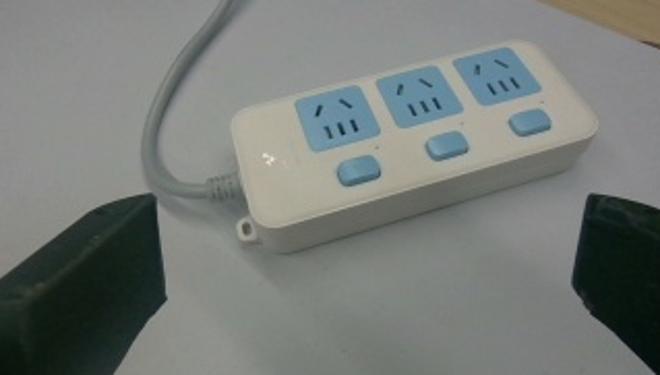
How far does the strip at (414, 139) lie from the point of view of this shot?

8.1 inches.

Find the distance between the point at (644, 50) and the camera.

10.6 inches.

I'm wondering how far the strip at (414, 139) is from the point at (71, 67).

9.0 inches.

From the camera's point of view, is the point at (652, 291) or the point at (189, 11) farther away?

The point at (189, 11).

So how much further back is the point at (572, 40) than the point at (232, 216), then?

2.2 inches.

